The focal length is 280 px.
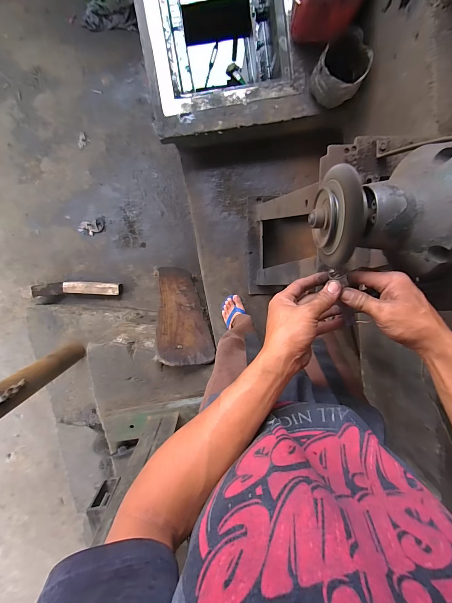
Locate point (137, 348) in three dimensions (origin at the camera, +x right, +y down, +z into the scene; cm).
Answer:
(-44.0, 23.3, 141.5)

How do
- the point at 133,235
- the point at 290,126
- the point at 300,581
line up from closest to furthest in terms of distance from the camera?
the point at 300,581, the point at 290,126, the point at 133,235

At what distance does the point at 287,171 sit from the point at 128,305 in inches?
58.69

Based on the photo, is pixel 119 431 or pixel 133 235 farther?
pixel 133 235

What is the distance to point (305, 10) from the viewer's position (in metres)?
0.89

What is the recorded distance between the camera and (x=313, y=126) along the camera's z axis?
114.5 centimetres

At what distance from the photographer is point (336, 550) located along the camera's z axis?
0.614ft

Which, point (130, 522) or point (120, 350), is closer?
point (130, 522)

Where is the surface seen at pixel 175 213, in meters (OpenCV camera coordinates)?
(-0.367, -0.638, 2.064)

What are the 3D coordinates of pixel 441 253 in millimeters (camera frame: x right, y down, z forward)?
(244, -54, 321)

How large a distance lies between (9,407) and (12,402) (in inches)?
0.82

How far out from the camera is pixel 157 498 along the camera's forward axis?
0.940 ft

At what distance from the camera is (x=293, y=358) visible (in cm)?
34.3

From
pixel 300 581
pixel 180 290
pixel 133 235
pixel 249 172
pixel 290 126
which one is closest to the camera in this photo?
pixel 300 581

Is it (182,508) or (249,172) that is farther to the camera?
(249,172)

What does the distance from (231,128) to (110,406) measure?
1.33m

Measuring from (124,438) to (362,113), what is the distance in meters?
1.73

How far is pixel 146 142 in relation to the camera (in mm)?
1981

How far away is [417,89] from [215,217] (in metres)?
0.77

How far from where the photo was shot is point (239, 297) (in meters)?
1.31

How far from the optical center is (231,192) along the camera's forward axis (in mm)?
1255

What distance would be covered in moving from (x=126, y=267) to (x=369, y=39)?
1805 mm

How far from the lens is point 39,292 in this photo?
2.06m
